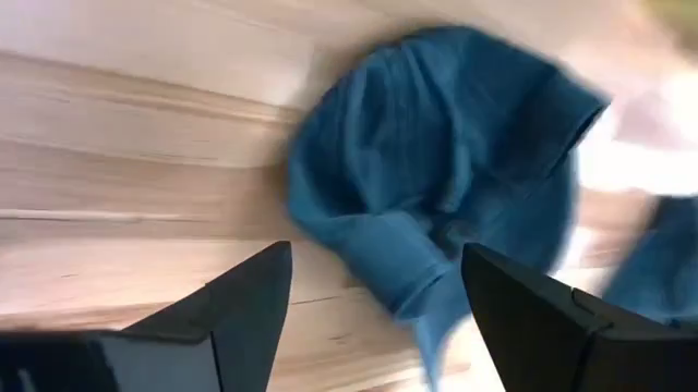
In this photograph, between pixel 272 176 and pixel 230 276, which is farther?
pixel 272 176

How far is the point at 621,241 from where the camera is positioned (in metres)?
0.414

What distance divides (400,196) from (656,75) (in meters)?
0.310

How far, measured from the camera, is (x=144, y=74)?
13.5 centimetres

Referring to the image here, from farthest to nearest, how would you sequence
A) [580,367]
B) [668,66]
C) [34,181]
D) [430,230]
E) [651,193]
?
[651,193] → [668,66] → [430,230] → [34,181] → [580,367]

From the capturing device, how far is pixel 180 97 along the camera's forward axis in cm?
14.4

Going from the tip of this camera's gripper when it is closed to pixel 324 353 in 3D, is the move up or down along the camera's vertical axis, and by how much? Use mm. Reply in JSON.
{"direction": "down", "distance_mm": 83}

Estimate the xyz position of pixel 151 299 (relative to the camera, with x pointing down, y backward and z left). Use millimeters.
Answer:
(48, -165, 94)

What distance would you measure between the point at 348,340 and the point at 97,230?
0.163m

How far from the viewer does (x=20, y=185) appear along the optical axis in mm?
127

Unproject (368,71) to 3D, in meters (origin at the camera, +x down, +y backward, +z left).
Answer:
(-0.059, -0.162, -0.008)

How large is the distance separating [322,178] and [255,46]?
64 millimetres

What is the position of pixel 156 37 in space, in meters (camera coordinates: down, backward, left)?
(-0.062, -0.133, 0.074)

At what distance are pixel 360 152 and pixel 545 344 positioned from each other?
118 millimetres

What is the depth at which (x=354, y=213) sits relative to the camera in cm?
17.5

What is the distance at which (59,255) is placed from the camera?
0.141 meters

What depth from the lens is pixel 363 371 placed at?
0.851ft

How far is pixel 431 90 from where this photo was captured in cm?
18.0

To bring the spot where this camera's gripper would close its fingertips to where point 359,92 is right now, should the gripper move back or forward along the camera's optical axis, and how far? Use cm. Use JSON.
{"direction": "forward", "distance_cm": 5.0}

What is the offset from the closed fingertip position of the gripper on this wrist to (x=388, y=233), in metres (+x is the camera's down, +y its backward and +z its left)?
(-0.001, -0.071, -0.009)

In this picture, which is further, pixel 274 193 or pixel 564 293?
pixel 274 193

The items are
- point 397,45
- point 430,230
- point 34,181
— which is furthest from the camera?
point 430,230

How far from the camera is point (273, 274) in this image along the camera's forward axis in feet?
0.276

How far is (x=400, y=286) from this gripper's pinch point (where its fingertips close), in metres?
0.085

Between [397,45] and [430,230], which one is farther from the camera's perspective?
[430,230]

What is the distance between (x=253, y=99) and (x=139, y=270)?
3.66 inches

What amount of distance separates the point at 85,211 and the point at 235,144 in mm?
65
